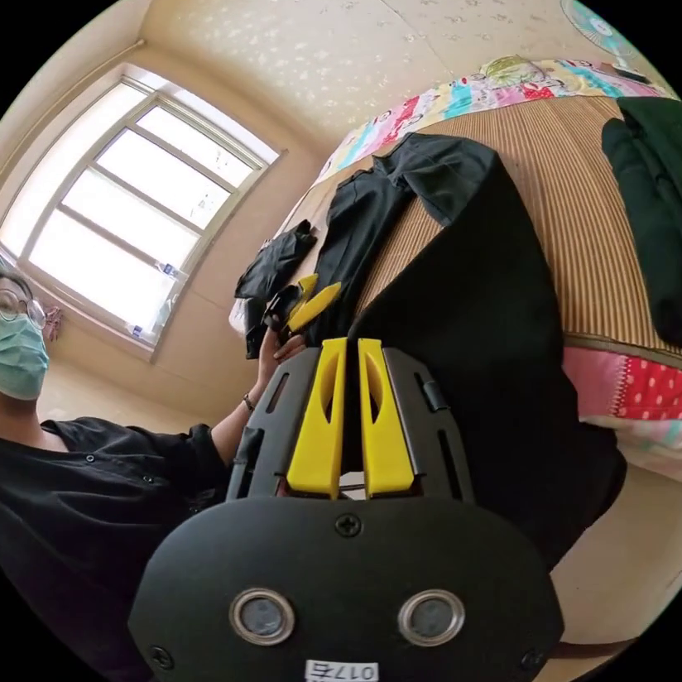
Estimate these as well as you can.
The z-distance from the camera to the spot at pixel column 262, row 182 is 149 centimetres.
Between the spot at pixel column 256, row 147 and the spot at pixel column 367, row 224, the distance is 179 centimetres.
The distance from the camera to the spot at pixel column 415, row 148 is 49 centimetres.
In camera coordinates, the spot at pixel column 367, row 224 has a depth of 50 centimetres.
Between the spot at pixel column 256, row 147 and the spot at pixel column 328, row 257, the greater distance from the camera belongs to the spot at pixel column 256, row 147.
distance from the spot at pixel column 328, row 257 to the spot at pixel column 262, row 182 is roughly 148 centimetres
